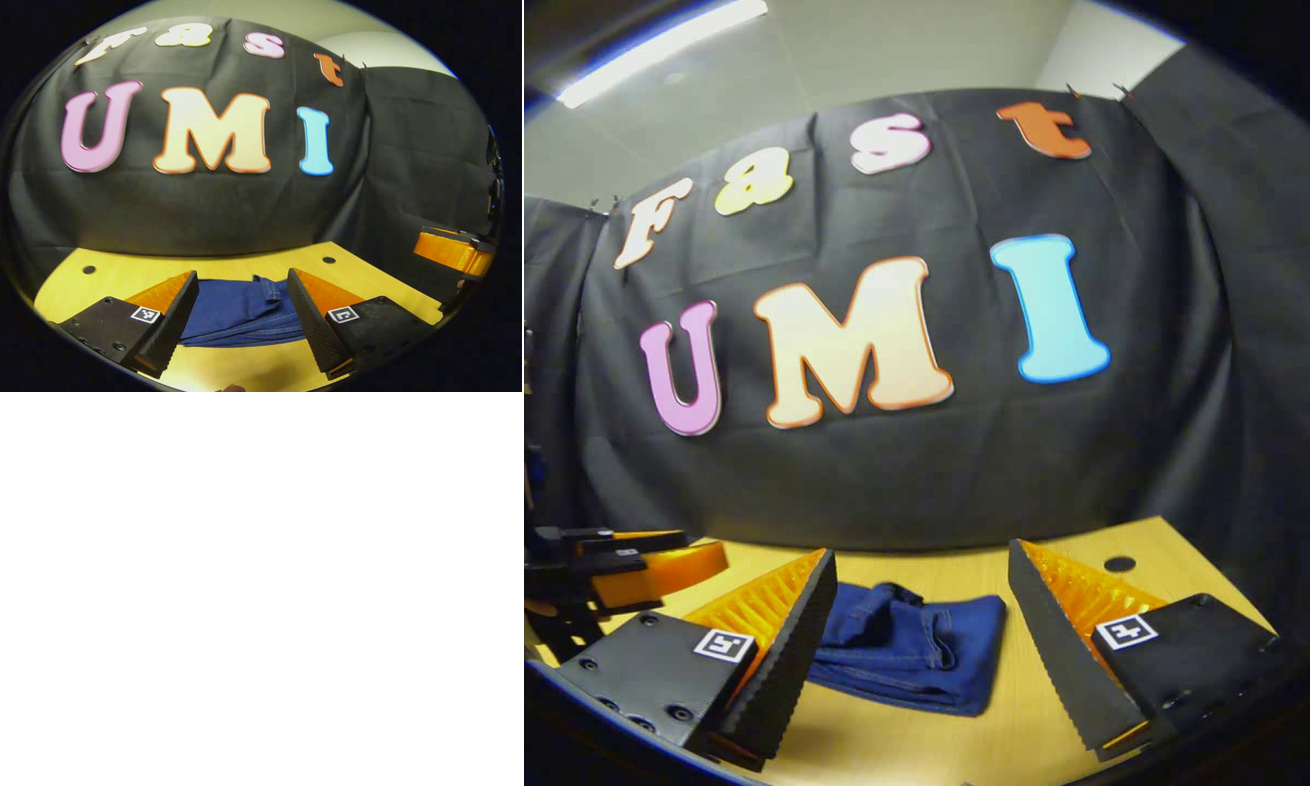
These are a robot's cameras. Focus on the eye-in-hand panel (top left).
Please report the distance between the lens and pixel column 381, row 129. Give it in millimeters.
646
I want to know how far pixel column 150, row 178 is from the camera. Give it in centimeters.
39.5
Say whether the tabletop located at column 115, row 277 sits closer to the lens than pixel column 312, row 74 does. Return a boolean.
true
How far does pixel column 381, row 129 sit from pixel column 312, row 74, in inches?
17.3
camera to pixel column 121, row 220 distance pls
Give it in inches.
15.1
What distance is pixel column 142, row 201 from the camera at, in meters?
0.400
